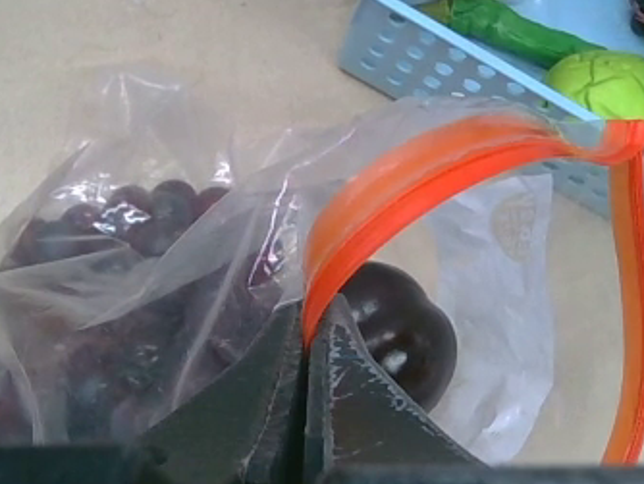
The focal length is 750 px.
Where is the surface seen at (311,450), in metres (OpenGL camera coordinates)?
(-0.001, -0.022, -0.083)

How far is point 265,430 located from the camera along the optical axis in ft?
0.282

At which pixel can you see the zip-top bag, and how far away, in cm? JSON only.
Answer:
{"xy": [116, 274], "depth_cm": 31.7}

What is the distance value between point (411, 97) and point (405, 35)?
0.050 meters

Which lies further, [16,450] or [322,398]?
[322,398]

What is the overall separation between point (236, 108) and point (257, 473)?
307 millimetres

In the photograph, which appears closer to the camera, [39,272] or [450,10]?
[39,272]

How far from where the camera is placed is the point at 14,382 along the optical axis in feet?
0.972

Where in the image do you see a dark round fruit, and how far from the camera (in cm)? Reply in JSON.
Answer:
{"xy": [394, 322], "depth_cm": 26.9}

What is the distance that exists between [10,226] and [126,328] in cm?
7.2

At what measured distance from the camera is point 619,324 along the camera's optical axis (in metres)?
0.383

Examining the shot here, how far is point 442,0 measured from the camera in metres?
0.386

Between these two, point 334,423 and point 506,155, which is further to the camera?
point 506,155

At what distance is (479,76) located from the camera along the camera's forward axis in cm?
32.5

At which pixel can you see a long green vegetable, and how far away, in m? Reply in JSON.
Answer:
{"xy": [538, 33], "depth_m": 0.387}

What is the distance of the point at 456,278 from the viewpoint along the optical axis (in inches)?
13.99

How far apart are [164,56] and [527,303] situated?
0.695 ft

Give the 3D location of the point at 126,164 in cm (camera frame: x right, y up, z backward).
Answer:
(-8.9, 3.5, -34.3)

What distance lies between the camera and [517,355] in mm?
354

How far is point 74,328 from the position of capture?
1.003ft
